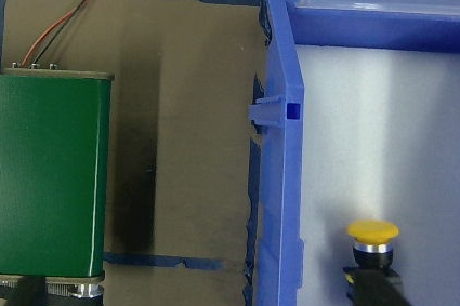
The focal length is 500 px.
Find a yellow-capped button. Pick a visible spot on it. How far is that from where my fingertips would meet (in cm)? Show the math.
Where the fingertips would meet: at (197, 284), depth ≈ 16.0 cm
Yellow-capped button: at (368, 233), depth ≈ 39.6 cm
Forward = object depth - fingertip depth = 39.6 - 16.0 = 23.6 cm
Right of the fingertips ≈ 15.2 cm
Down from the fingertips ≈ 4.4 cm
Distance = sqrt(forward^2 + right^2 + down^2) = sqrt(23.6^2 + 15.2^2 + 4.4^2) = 28.4 cm
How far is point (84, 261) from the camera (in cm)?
37.6
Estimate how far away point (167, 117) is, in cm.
45.0
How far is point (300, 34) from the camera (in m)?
0.411
